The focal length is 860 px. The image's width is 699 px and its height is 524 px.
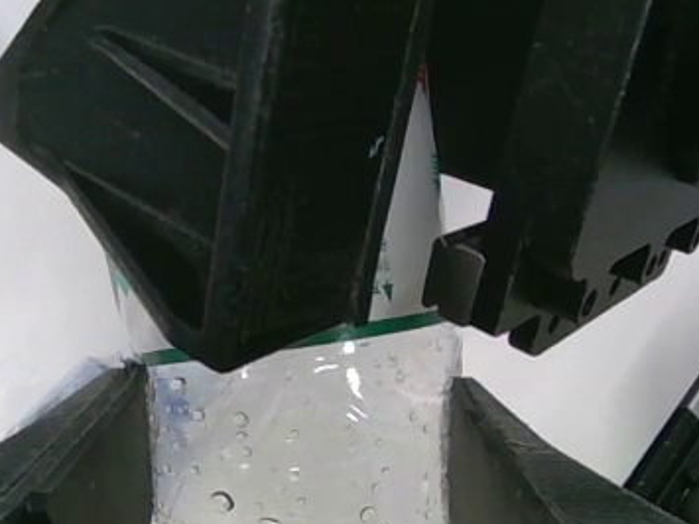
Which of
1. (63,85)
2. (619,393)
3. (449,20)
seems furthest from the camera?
(619,393)

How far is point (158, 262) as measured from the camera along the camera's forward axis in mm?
109

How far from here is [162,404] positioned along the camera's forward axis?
133mm

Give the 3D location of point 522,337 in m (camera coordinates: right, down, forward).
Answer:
(0.020, 0.009, 0.102)

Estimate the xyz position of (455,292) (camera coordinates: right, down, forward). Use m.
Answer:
(0.012, 0.003, 0.095)

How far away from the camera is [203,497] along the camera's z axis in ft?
0.428

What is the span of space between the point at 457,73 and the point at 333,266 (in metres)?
0.078

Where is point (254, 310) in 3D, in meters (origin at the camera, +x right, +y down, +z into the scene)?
(-0.010, 0.005, 0.089)

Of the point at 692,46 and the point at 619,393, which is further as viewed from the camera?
the point at 619,393

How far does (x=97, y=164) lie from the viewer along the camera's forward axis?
122mm

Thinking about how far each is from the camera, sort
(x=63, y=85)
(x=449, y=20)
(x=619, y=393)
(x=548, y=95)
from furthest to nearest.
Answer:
(x=619, y=393)
(x=449, y=20)
(x=63, y=85)
(x=548, y=95)

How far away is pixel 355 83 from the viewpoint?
8.7 centimetres

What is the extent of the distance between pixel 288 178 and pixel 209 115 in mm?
22

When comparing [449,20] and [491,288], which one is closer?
[491,288]

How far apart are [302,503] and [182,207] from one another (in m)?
0.049

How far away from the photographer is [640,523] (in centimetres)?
8.2

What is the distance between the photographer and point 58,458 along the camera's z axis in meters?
0.098

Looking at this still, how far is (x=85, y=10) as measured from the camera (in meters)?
0.117

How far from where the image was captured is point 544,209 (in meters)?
0.086

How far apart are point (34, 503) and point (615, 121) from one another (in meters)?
0.070

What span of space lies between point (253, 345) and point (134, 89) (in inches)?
1.67

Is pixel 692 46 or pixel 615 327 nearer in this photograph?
pixel 692 46

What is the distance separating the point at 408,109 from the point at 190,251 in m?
0.034
